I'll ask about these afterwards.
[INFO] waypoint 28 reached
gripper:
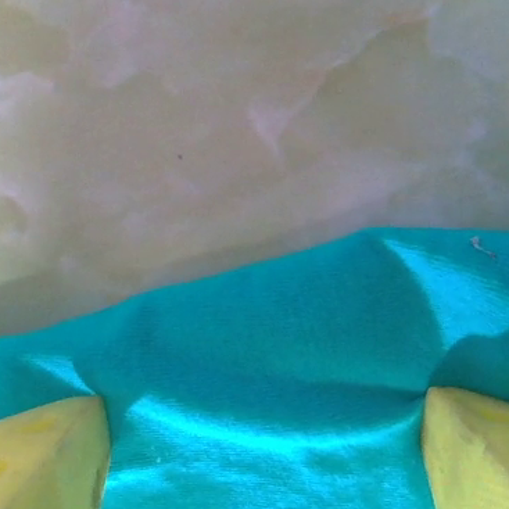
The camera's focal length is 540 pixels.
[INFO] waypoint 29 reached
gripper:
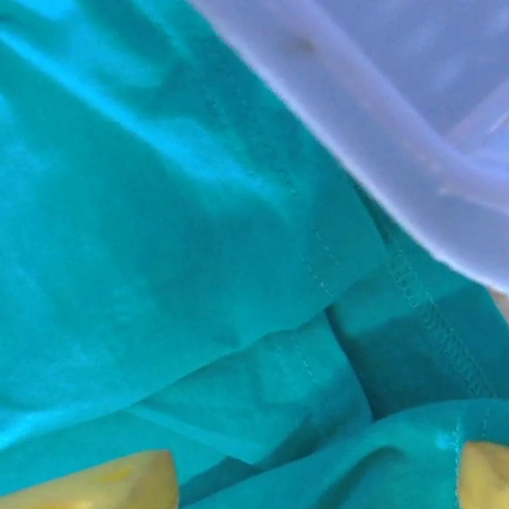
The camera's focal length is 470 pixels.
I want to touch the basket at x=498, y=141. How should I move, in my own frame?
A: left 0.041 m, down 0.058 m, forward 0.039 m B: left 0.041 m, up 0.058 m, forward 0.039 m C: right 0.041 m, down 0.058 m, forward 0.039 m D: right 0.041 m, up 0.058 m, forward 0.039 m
D
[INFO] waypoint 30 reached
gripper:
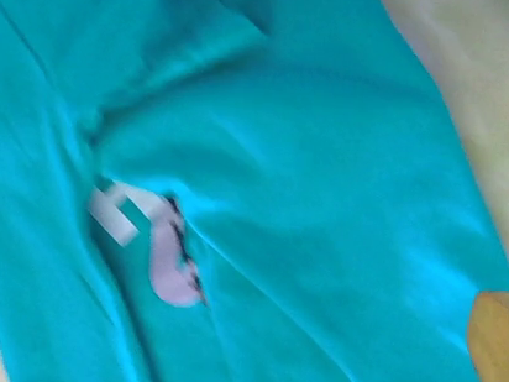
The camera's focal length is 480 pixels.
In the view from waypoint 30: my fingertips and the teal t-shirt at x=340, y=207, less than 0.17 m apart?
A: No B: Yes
B
